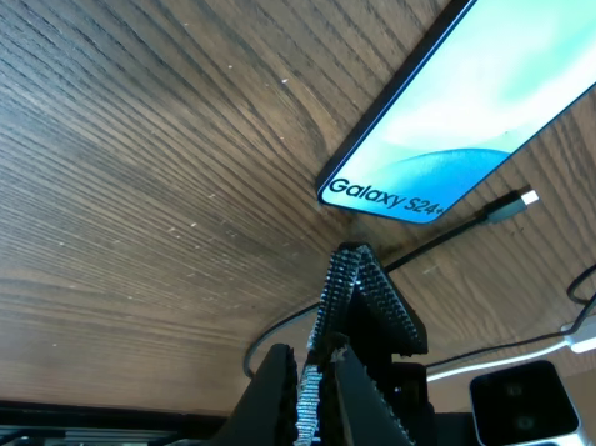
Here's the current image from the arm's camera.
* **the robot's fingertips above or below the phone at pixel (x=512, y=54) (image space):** below
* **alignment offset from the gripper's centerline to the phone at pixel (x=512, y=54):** right by 7 cm, up by 6 cm
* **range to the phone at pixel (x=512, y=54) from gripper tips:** 13 cm
